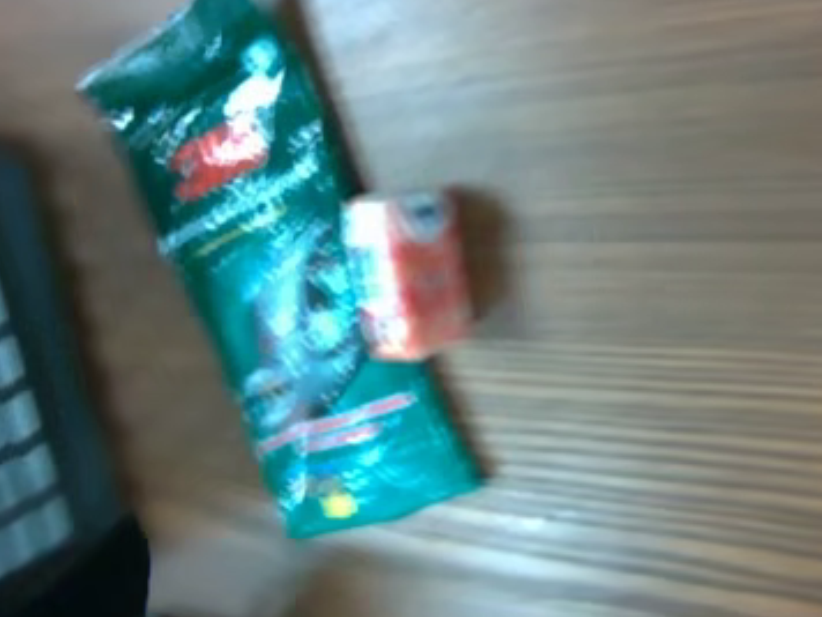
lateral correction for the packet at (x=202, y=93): Left.
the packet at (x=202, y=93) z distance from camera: 40 cm.
